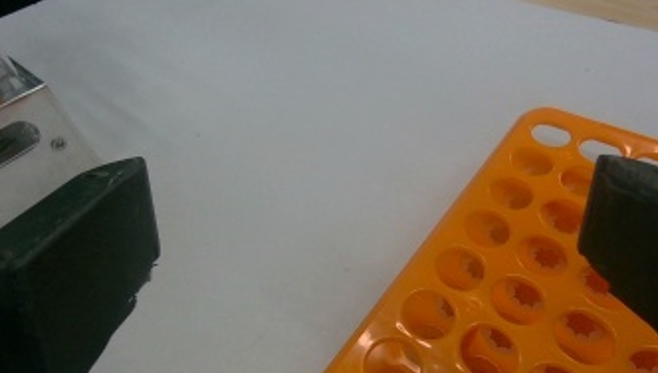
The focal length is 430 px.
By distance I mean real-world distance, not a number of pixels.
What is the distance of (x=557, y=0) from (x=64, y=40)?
496 mm

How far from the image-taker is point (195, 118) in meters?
0.325

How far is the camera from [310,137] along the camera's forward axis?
0.295 meters

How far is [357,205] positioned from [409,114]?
87mm

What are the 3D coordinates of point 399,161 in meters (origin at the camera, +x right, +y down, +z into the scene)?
(0.044, -0.016, 0.271)

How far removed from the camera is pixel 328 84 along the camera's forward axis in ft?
1.096

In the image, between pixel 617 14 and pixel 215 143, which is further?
pixel 617 14

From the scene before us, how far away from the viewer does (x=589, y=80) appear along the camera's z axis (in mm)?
300

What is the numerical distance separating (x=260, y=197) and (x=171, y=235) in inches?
2.20

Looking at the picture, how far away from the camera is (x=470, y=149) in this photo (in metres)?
0.270

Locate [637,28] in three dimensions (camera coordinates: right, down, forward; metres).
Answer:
(0.248, -0.127, 0.335)

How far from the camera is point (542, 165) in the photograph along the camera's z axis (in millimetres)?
196

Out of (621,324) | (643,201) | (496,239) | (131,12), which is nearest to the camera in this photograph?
(643,201)

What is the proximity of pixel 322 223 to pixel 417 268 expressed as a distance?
0.294 feet

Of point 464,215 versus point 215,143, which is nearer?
point 464,215

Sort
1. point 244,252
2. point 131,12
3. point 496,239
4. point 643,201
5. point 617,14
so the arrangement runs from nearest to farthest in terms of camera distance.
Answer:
point 643,201 → point 496,239 → point 244,252 → point 617,14 → point 131,12

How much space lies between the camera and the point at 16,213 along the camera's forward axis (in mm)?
262

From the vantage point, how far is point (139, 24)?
0.438 m

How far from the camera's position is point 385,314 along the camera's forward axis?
15.5 centimetres

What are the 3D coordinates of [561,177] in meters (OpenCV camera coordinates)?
(0.103, -0.004, 0.188)

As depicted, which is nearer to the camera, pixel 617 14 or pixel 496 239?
pixel 496 239

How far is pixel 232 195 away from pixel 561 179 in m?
0.181

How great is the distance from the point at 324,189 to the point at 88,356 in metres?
0.200
